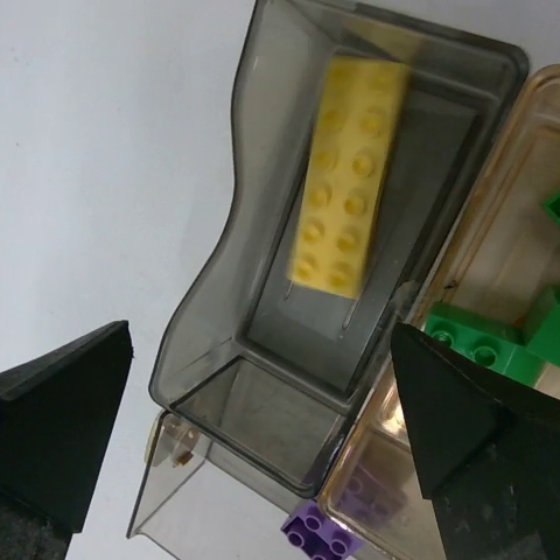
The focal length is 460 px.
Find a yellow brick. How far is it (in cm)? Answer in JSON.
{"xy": [347, 176], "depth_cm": 19.0}
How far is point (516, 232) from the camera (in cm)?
17.9
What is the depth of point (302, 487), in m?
0.17
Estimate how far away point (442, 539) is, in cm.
10.4
